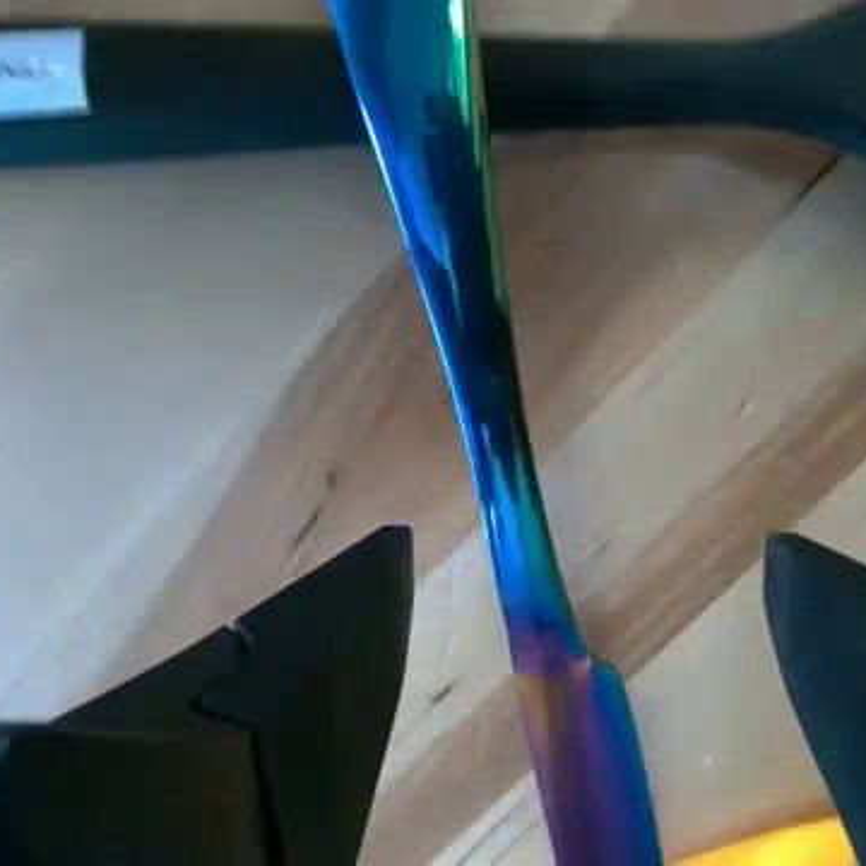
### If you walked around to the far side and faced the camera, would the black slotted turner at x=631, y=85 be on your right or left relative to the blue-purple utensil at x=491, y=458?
Left

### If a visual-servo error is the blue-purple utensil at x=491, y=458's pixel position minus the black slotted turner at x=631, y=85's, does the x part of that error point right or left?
Left

